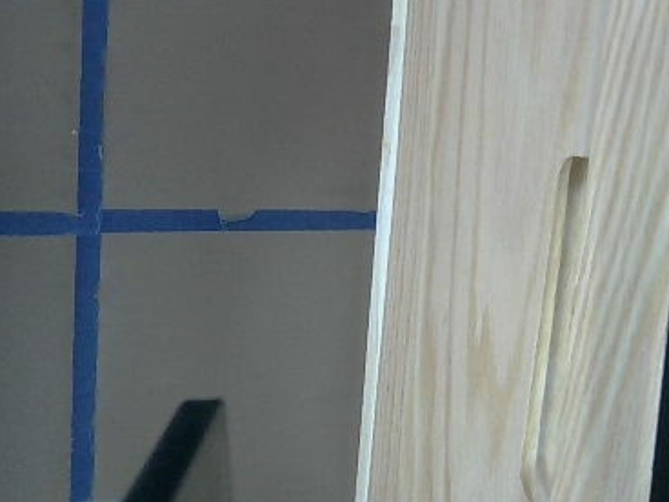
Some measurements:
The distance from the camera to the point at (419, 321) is 37 centimeters.
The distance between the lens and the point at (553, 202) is 27 centimeters.
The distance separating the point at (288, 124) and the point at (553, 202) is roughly 15 centimeters.
